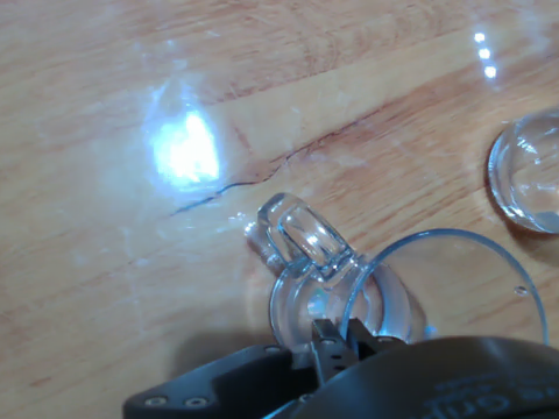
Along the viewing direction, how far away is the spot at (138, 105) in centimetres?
32.3 cm
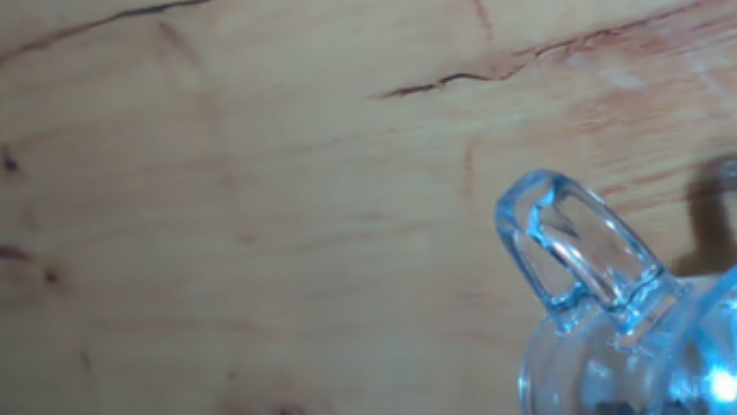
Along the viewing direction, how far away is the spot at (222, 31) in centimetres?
51.5 cm
